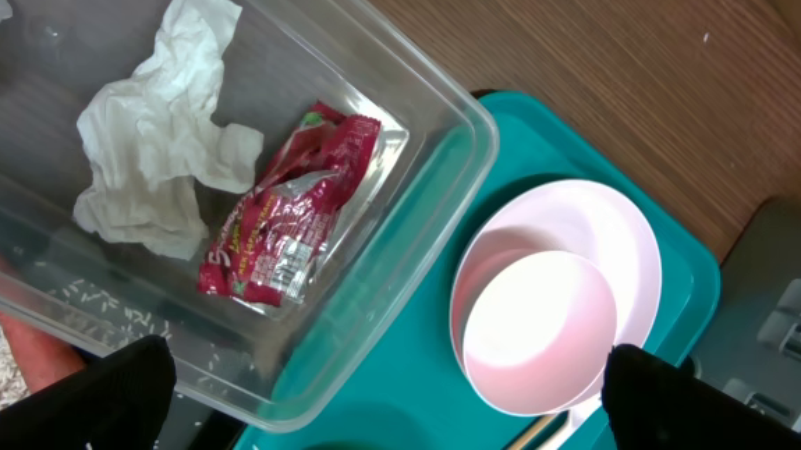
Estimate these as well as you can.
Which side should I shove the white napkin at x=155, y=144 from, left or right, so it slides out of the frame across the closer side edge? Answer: right
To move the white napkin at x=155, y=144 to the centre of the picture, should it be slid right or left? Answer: right
